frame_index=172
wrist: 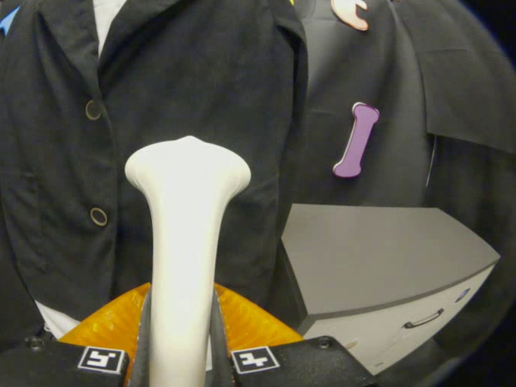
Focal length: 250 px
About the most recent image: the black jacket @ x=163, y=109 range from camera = 20.5 cm
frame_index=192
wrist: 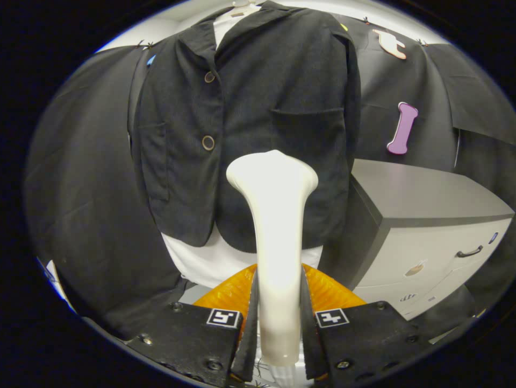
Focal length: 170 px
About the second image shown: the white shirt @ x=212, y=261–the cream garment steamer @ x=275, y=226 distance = 26.1 cm
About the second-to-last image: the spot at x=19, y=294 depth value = 63.3 cm
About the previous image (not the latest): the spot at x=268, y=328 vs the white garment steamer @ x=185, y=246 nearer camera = the spot at x=268, y=328
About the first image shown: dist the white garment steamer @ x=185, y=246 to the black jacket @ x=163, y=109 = 16.0 cm
